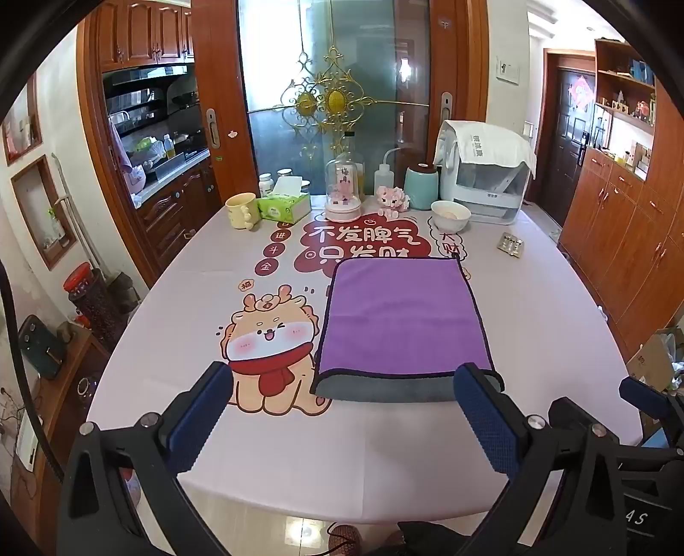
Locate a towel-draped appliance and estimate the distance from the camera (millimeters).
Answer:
[487, 180], 622 millimeters

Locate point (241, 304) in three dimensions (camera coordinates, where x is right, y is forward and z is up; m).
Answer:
(-0.201, 0.511, -0.030)

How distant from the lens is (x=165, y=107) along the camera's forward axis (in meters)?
1.57

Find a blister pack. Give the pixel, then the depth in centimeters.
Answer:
(510, 244), 62.3 centimeters

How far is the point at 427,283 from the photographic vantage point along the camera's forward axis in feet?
1.72

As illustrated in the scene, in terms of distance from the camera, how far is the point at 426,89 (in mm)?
621

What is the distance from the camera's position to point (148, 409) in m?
0.33

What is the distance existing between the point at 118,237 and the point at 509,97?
185.8cm

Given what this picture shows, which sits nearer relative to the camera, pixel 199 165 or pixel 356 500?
pixel 356 500

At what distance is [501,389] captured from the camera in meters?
0.33

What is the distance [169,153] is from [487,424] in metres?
2.10

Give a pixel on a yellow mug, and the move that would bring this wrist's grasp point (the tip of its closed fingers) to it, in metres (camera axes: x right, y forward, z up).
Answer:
[243,210], offset (-0.269, 0.543, 0.254)

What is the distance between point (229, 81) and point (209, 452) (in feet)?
3.29

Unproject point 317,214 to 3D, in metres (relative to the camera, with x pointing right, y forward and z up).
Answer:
(-0.068, 0.775, 0.228)

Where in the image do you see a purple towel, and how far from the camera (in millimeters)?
(402, 314), 468 millimeters

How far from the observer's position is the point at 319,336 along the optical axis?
0.45m

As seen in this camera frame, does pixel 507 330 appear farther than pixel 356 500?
Yes

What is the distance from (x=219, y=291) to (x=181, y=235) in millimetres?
1395

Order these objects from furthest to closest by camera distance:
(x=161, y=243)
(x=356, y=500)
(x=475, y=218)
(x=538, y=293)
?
(x=161, y=243), (x=475, y=218), (x=538, y=293), (x=356, y=500)

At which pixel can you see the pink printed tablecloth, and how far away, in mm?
(171, 299), 529 mm

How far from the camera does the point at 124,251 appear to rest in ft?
3.61

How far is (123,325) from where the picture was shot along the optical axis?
1.23 meters
